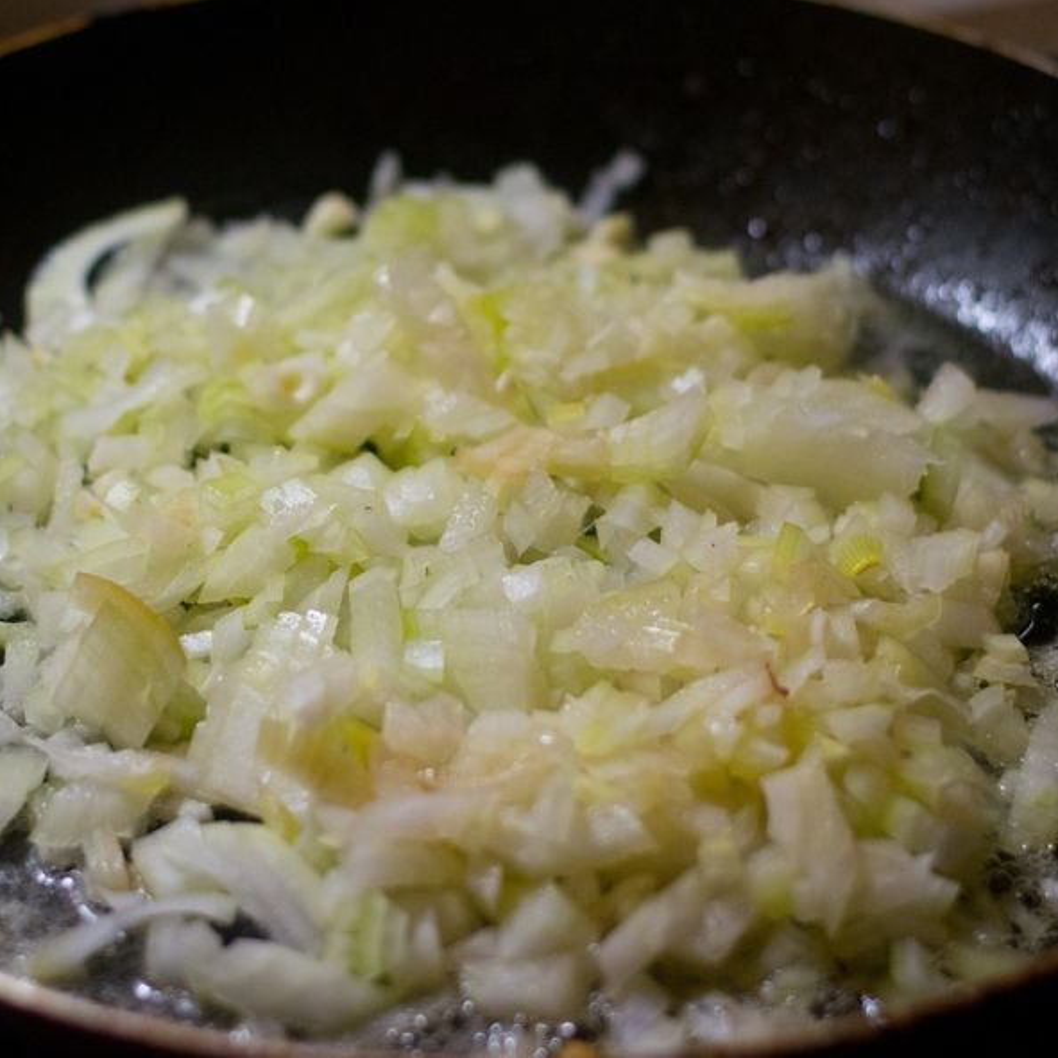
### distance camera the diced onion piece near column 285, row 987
30.1 cm.

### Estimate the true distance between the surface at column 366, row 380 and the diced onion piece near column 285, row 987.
10.7 cm.

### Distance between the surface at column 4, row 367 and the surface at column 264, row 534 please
7.5 cm.

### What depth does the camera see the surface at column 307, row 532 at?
35.0 cm.

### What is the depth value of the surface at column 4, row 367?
40.2 cm.

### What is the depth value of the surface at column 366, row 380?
37.4 cm.

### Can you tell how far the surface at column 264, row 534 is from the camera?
35.1 cm.

